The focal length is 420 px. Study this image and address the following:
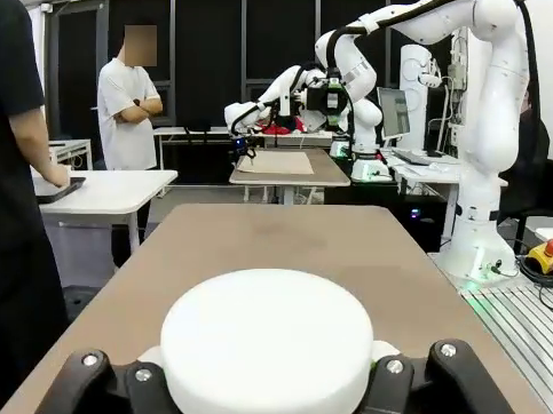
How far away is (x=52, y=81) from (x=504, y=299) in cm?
530.2

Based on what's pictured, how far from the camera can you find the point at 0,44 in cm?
72.4

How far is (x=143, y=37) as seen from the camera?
2.185 meters

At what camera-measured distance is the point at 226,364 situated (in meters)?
0.090

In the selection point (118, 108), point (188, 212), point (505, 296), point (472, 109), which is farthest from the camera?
point (472, 109)

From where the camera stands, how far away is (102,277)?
8.399 ft

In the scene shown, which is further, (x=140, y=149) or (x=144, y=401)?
(x=140, y=149)

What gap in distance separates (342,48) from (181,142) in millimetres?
3978

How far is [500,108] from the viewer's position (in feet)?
2.741

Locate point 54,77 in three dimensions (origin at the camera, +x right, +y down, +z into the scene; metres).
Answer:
(-2.806, -1.640, 4.543)

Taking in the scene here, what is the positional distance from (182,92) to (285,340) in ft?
16.075

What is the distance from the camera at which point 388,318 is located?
573mm

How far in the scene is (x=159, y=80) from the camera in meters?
4.640

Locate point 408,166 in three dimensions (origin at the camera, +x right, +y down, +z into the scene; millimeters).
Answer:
(755, -232, 2287)

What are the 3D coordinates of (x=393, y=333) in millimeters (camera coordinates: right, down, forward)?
(159, 173, 533)

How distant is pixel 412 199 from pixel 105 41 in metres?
3.975

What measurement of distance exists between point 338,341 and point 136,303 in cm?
56.3

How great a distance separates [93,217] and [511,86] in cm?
122.2

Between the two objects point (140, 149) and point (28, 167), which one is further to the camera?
point (140, 149)

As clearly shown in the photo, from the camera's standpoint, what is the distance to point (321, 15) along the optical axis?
4.569 m

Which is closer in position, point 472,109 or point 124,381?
point 124,381

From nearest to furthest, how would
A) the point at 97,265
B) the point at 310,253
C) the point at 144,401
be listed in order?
the point at 144,401
the point at 310,253
the point at 97,265

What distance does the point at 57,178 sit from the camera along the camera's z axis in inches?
46.80
